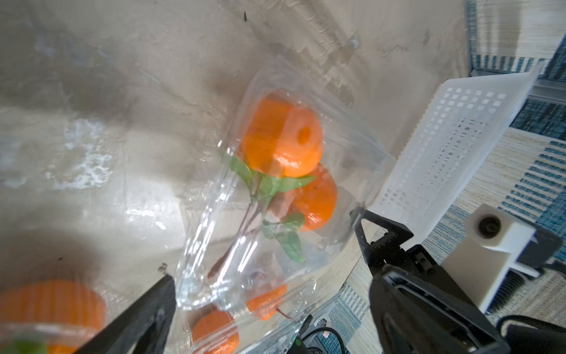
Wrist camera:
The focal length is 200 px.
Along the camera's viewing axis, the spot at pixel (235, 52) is 12.8 centimeters out.
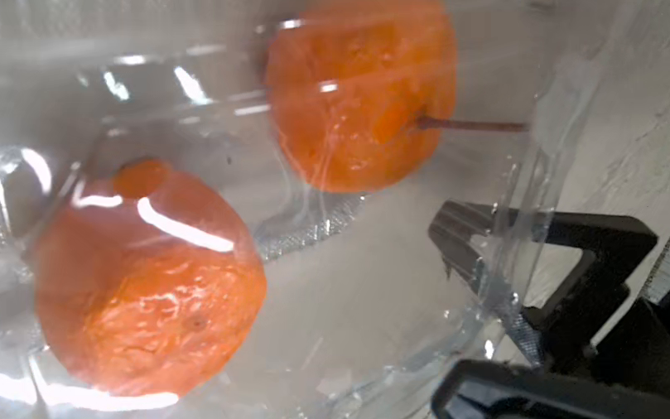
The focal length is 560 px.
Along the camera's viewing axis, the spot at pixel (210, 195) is 16.3 centimeters out.
